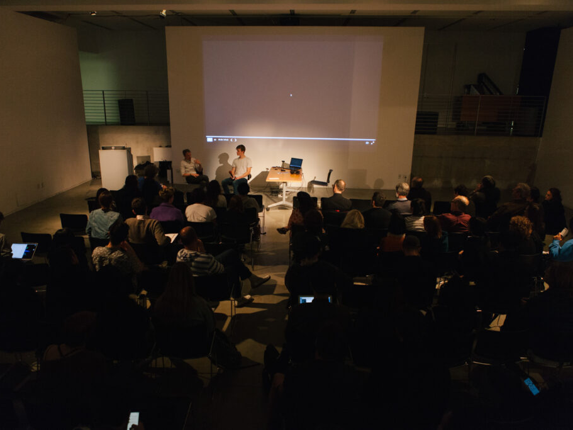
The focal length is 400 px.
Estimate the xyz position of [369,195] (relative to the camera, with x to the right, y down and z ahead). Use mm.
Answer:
(2182, -513, 10740)

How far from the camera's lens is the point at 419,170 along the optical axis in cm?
1186

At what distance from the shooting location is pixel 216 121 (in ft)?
36.3

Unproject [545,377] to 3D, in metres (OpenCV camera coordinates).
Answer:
(2.44, 1.53, 3.91)

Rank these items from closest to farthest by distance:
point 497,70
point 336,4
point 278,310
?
1. point 278,310
2. point 336,4
3. point 497,70

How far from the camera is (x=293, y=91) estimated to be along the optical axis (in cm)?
1081

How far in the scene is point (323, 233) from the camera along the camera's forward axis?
5419 mm

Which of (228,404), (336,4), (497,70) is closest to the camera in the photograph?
(228,404)

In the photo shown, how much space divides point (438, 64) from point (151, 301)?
485 inches

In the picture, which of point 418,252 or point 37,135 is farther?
point 37,135

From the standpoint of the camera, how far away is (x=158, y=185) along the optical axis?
7.09m

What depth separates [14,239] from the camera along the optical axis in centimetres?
696

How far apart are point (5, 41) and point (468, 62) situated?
1285 cm

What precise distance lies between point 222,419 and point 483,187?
5661mm

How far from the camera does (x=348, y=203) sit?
20.8 ft

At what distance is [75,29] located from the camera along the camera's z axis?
11.1 metres

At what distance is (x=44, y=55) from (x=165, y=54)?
4.59 metres

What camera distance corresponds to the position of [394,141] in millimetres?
11063

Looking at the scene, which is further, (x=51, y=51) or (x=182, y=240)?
(x=51, y=51)

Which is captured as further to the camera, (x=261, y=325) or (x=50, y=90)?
(x=50, y=90)

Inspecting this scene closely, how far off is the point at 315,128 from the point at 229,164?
262 cm

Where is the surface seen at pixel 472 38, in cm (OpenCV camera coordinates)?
(596, -565, 1319)

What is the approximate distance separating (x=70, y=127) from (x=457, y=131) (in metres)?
11.2
